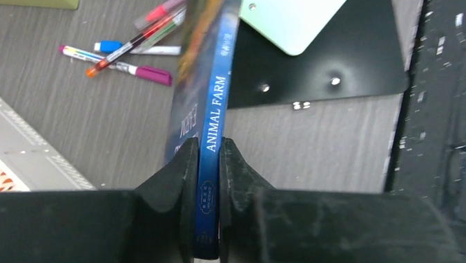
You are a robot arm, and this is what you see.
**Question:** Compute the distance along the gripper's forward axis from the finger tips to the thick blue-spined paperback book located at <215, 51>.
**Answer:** Approximately 1.0in.

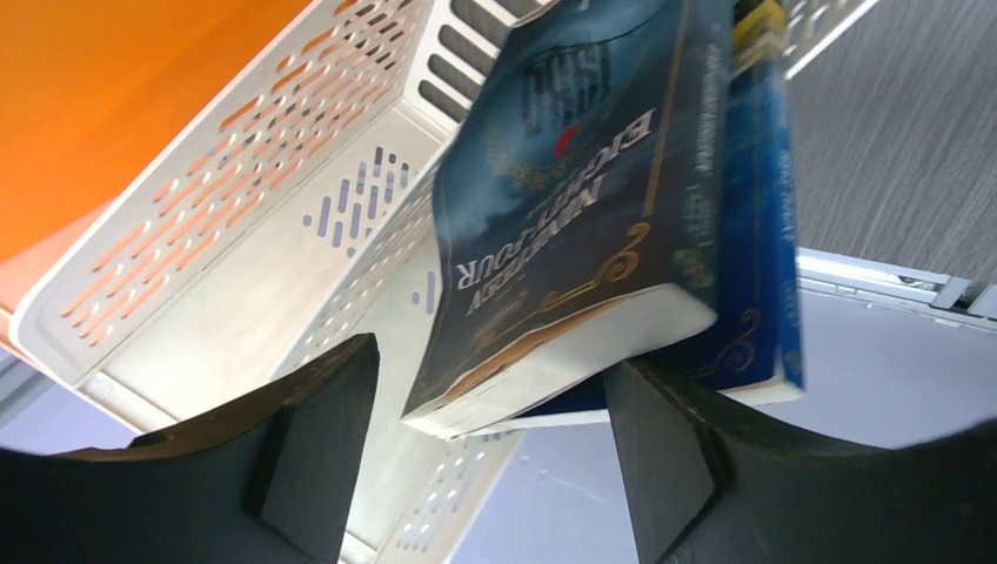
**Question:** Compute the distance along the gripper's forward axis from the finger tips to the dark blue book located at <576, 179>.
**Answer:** Approximately 1.3in.

